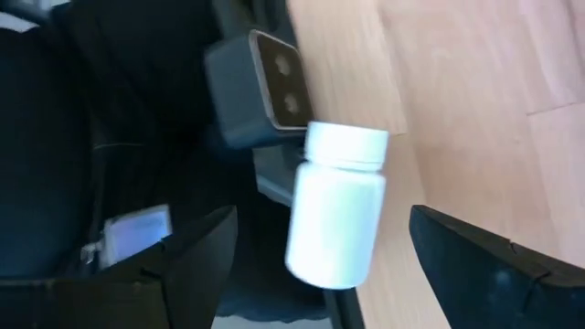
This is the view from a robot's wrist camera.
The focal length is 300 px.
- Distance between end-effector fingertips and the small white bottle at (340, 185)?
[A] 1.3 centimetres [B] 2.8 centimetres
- [A] 1.3 centimetres
